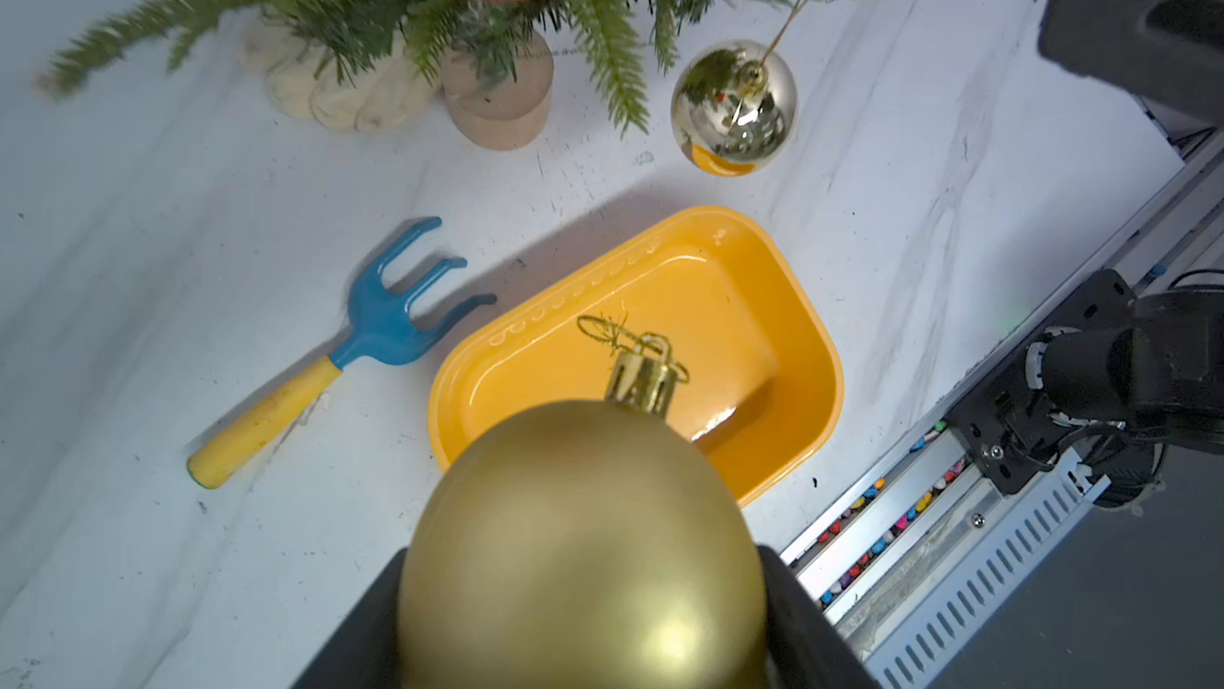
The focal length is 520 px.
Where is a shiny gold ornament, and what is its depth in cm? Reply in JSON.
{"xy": [735, 106], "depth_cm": 23.8}
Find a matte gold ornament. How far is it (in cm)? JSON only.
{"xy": [582, 505], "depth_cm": 6.8}
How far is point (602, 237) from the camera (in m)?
0.400
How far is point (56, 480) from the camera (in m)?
0.331
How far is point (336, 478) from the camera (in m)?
0.350
